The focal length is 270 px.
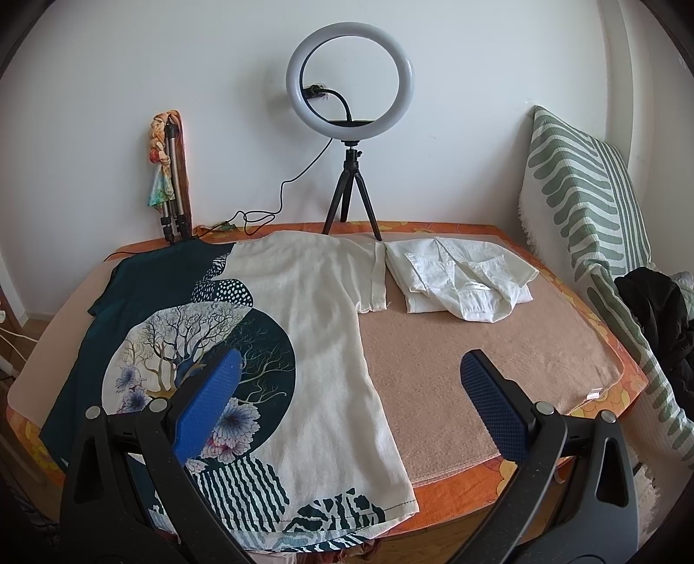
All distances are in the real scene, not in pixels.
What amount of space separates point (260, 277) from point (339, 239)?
0.19 m

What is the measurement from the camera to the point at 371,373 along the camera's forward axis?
29.0 cm

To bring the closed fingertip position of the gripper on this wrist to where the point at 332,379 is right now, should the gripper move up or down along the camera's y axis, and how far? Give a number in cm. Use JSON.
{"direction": "down", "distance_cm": 8.0}

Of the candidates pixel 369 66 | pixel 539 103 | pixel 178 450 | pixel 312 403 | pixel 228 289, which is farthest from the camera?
pixel 539 103

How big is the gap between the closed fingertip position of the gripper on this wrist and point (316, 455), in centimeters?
15.2

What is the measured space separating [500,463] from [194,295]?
1.600 feet

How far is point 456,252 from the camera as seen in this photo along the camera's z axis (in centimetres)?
47.4

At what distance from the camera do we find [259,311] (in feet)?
1.21

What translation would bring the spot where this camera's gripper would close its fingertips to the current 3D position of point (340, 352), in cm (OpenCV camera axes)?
(-1.1, 5.7, 17.6)

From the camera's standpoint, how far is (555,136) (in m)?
0.51

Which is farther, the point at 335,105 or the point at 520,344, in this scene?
the point at 335,105

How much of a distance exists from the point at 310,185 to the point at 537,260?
2.010 feet

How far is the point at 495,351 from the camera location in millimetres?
312

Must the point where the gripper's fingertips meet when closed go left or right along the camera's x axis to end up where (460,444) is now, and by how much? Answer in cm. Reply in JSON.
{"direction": "right", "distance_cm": 11.0}

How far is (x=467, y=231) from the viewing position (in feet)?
2.27

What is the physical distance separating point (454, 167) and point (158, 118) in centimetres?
76.0

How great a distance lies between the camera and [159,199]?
50.4 centimetres

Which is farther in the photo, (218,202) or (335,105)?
(218,202)

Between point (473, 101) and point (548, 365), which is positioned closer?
point (548, 365)

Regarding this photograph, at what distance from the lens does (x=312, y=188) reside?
2.071 ft

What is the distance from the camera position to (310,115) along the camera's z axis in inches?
18.40

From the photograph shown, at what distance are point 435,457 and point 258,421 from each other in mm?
177

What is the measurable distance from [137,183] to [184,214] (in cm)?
20.9

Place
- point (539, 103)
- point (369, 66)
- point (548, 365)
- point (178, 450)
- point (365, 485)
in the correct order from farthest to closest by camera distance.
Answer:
point (539, 103) > point (369, 66) > point (548, 365) > point (365, 485) > point (178, 450)

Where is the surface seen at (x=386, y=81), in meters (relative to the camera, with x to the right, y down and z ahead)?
(0.086, -0.446, 0.498)

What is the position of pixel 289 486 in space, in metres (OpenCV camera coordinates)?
(-0.052, 0.185, 0.172)

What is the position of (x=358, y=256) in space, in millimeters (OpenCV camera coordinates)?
(18, -32, 494)
